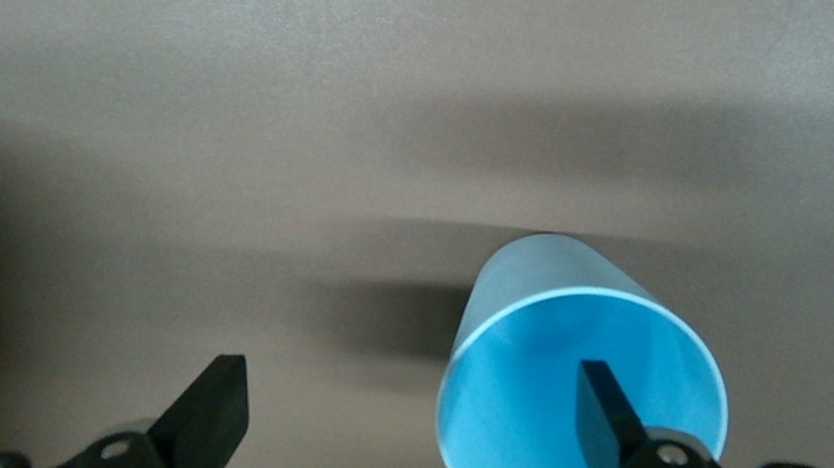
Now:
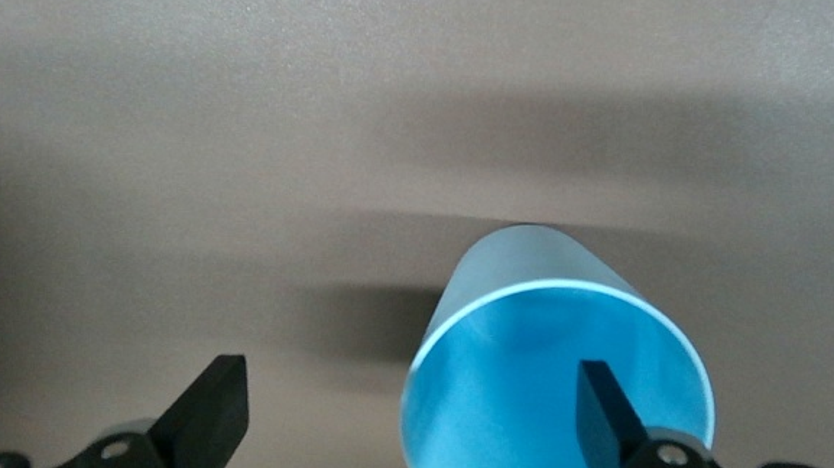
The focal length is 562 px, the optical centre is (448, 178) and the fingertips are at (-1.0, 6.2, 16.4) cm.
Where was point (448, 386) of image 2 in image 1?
[477, 388]
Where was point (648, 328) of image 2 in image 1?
[663, 333]
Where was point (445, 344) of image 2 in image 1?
[475, 348]
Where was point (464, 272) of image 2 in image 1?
[490, 278]
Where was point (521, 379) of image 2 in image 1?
[540, 379]
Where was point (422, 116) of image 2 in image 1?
[450, 129]
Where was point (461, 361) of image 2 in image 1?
[488, 364]
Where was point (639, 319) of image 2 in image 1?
[655, 324]
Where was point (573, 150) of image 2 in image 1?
[591, 163]
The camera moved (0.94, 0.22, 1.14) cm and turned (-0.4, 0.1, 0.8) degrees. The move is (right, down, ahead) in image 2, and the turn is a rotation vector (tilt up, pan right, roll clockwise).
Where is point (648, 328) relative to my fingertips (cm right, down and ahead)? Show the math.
Match in image 1: (663, 333)
Lens distortion: small
With the camera's turn undone = (663, 333) rotated by (0.4, -0.1, -0.8) degrees = (664, 326)
Shift in x = 664 - 648 = 16 px
Pixels from centre = 664 - 448 = 216 px
Depth = (focal length * move right - pixels from centre * move ahead) / shift = (562 * 0.94 - 216 * 1.14) / 16 = (528.28 - 246.24) / 16 = 282.04 / 16 = 17.6 cm
Right of the camera = (x - centre x) * depth / focal length = (648 - 448) * 17.6 / 562 = 6.3 cm
Down from the camera = (y - centre y) * depth / focal length = (328 - 178) * 17.6 / 562 = 4.7 cm
From the fingertips = (right, down, depth) - fingertips = (6.3, 4.7, 17.6) - (-1.0, 6.2, 16.4) = (7.3, -1.5, 1.2) cm
Between the fingers? no
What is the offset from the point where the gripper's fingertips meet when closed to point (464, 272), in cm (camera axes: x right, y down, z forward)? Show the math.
Match in image 1: (490, 278)
Lens distortion: small
With the camera's turn undone = (490, 278) rotated by (0.4, -0.1, -0.8) degrees = (490, 273)
Shift in x = 490 - 464 = 26 px
Pixels from centre = 490 - 448 = 42 px
Depth = (focal length * move right - pixels from centre * move ahead) / shift = (562 * 0.94 - 42 * 1.14) / 26 = (528.28 - 47.88) / 26 = 480.4 / 26 = 18.5 cm
Right of the camera = (x - centre x) * depth / focal length = (464 - 448) * 18.5 / 562 = 0.5 cm
Down from the camera = (y - centre y) * depth / focal length = (272 - 178) * 18.5 / 562 = 3.1 cm
From the fingertips = (right, down, depth) - fingertips = (0.5, 3.1, 18.5) - (-1.0, 6.2, 16.4) = (1.5, -3.1, 2.1) cm
Between the fingers? no
